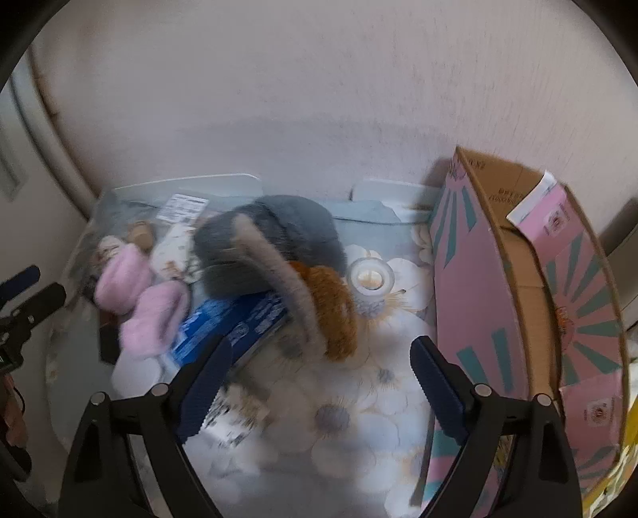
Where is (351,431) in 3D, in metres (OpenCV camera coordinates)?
(0.025, 0.119, 0.154)

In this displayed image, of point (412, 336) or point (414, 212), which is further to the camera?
point (414, 212)

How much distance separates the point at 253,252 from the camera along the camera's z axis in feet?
0.43

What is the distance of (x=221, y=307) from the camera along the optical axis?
18.4 cm

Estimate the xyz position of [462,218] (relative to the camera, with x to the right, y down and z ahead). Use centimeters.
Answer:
(11.2, -4.1, 16.5)

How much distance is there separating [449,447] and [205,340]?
0.20 m

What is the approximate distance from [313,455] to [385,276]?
0.16 m

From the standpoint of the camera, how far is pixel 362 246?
9.25 inches

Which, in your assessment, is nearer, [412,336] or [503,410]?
[503,410]

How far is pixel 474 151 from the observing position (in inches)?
6.50

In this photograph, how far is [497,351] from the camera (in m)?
0.11

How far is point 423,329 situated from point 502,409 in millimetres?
139

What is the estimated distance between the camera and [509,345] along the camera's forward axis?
9.7cm

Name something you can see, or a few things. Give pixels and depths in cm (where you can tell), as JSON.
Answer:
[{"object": "small glass jar", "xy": [370, 279]}, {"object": "brown fluffy clip", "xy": [330, 314], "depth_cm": 14.3}, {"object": "floral cloth", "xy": [359, 418], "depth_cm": 15.9}, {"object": "pink cardboard box", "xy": [498, 299], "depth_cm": 11.5}, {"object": "blue packet", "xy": [235, 326], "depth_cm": 17.5}]

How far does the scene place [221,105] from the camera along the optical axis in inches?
6.90

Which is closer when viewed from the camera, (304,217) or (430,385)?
(430,385)

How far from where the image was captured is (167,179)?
25.2cm

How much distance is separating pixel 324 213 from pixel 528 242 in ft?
0.84
